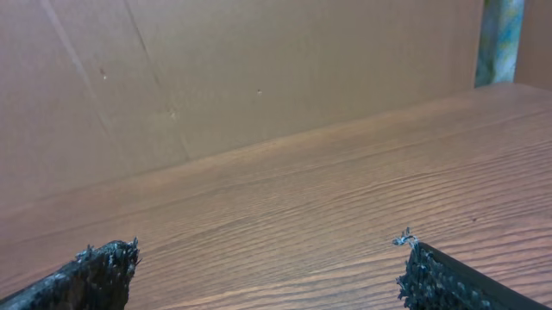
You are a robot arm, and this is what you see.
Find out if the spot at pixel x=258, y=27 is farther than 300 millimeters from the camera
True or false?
True

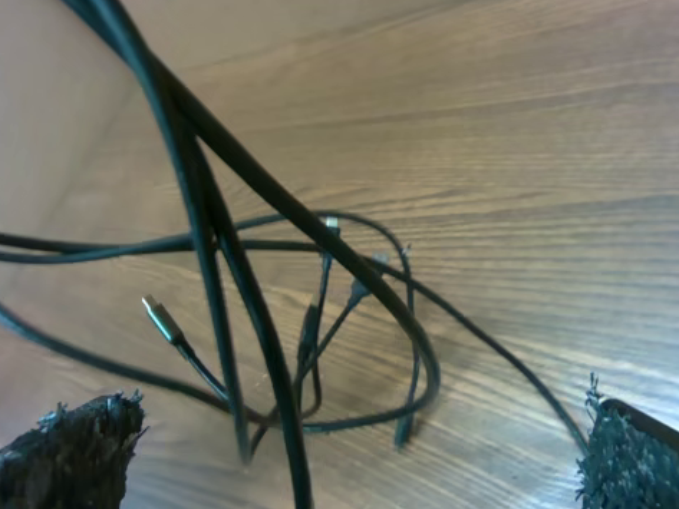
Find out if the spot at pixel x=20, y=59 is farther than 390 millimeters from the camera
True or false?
True

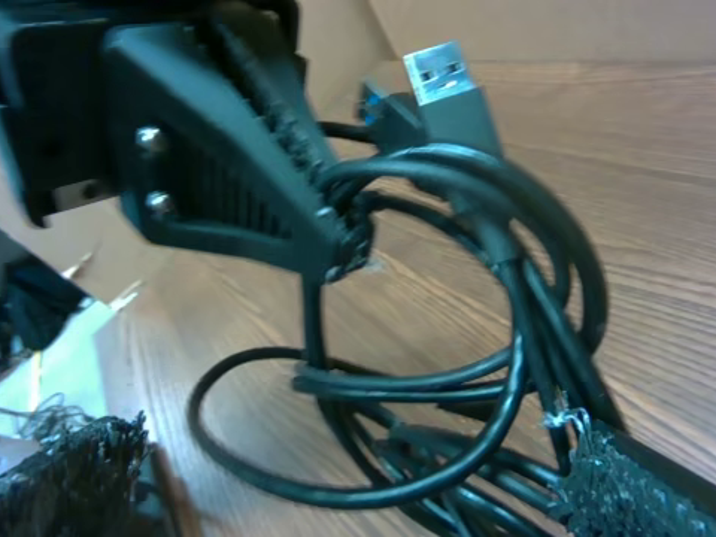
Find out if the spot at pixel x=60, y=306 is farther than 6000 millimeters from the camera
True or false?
False

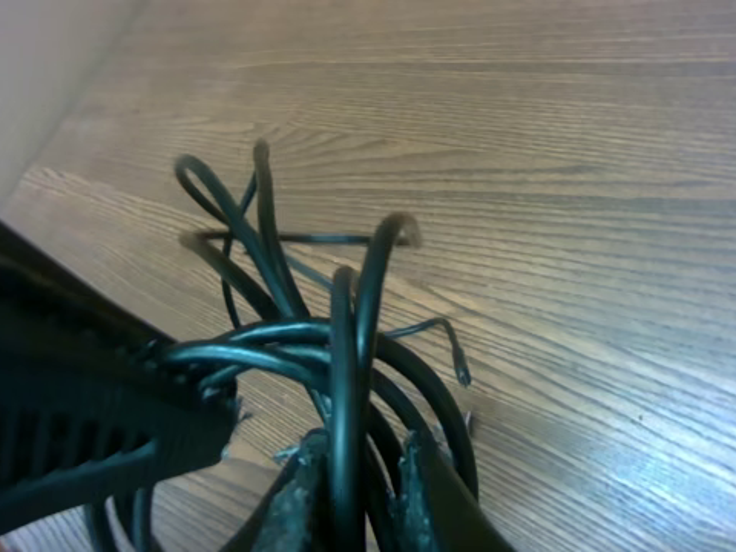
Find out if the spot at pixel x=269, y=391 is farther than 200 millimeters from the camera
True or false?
True

